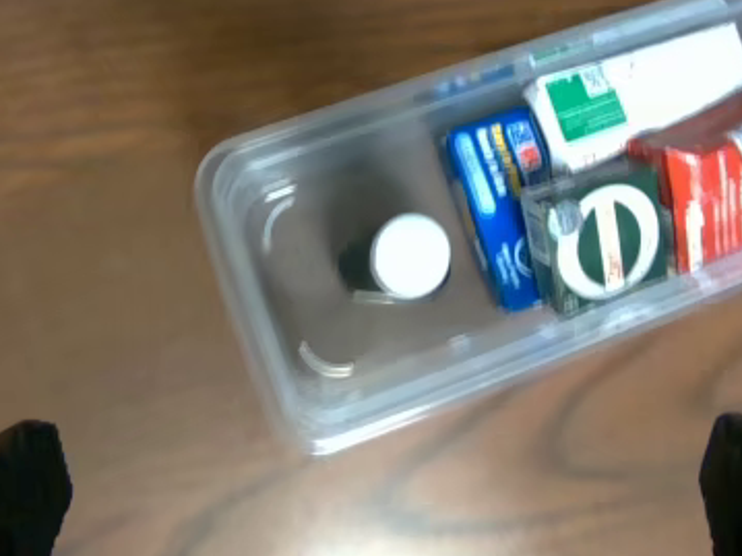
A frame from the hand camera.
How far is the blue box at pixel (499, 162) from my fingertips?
279mm.

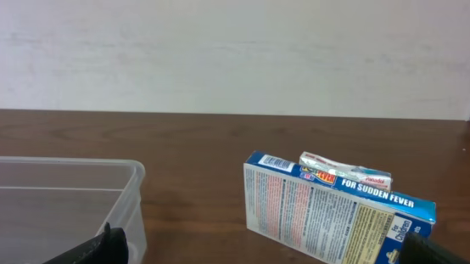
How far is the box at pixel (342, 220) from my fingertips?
169mm.

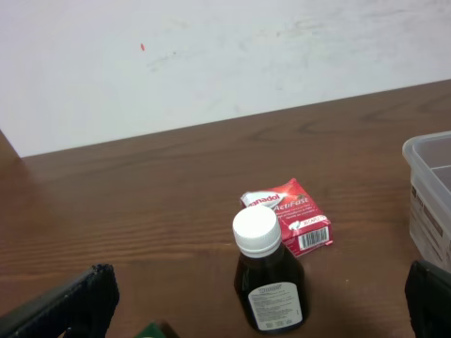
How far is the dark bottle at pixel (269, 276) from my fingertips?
119mm.

